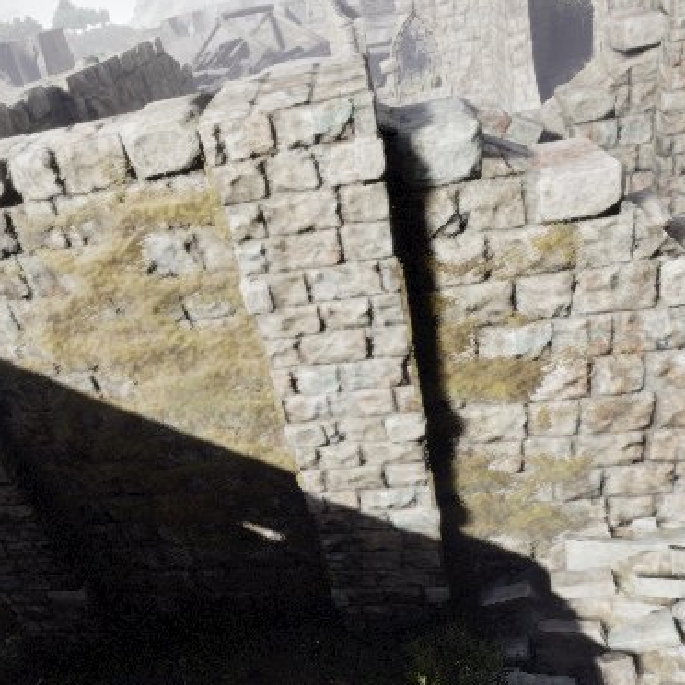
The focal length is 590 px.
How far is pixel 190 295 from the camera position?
5.34 meters

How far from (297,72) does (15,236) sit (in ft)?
9.75

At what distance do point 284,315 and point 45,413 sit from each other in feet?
10.7

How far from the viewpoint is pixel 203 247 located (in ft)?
16.7

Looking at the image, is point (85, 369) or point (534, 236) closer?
point (534, 236)

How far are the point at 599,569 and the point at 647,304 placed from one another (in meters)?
3.15

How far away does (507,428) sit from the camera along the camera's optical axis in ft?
20.7

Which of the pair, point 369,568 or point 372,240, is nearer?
point 372,240

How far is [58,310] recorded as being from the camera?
547 centimetres

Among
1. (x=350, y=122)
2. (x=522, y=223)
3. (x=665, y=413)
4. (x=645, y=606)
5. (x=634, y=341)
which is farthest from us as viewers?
(x=645, y=606)

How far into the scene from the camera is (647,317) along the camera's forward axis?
5555mm

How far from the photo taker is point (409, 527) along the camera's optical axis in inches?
262

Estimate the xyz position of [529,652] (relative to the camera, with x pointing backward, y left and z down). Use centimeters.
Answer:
(-691, -189, 322)

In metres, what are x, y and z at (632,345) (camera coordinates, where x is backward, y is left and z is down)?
(-5.73, -2.54, -0.02)

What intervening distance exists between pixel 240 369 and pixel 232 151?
91.7 inches

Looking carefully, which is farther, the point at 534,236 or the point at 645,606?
the point at 645,606

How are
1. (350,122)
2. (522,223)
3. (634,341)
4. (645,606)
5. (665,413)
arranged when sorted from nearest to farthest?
(350,122)
(522,223)
(634,341)
(665,413)
(645,606)

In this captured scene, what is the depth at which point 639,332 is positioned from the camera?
564 centimetres

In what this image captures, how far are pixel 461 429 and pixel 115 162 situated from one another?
167 inches

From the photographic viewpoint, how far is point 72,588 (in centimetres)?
777

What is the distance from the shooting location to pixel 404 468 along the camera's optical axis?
620 centimetres

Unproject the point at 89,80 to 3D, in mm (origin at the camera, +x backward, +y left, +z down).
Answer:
(-9262, 4359, -4527)

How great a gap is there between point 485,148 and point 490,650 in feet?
16.5
